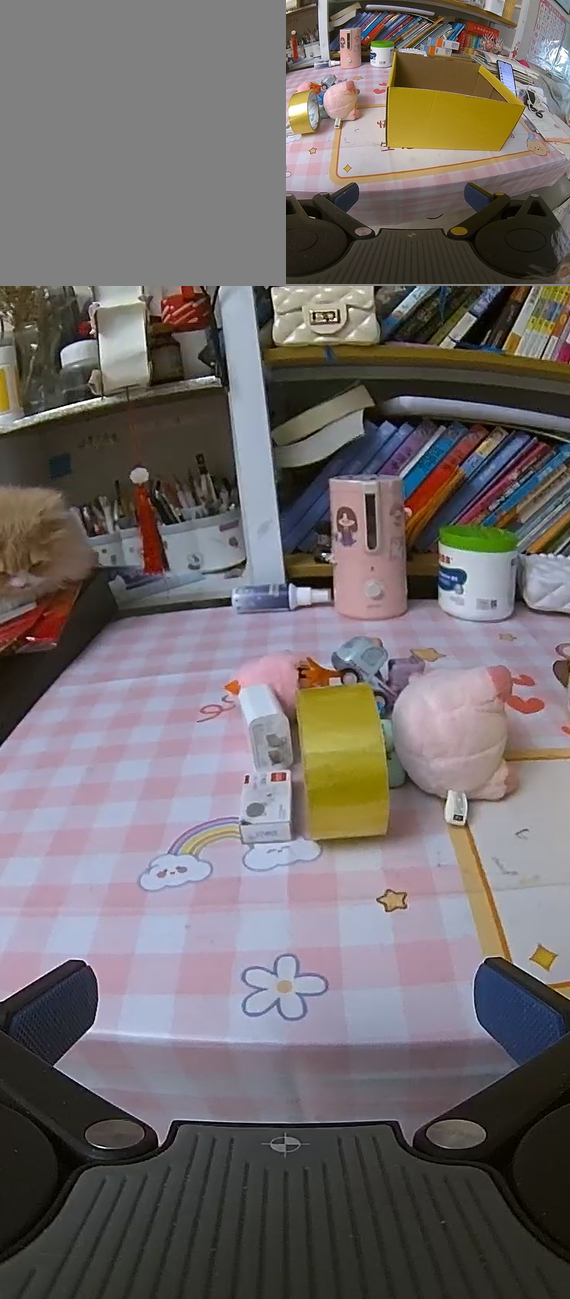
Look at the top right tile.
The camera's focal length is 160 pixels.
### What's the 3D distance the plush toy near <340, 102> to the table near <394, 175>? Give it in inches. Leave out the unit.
6.9

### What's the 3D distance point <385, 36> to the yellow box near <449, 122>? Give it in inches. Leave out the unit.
24.2

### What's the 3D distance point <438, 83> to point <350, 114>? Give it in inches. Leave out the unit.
9.7

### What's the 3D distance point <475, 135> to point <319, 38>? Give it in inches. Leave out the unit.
26.9

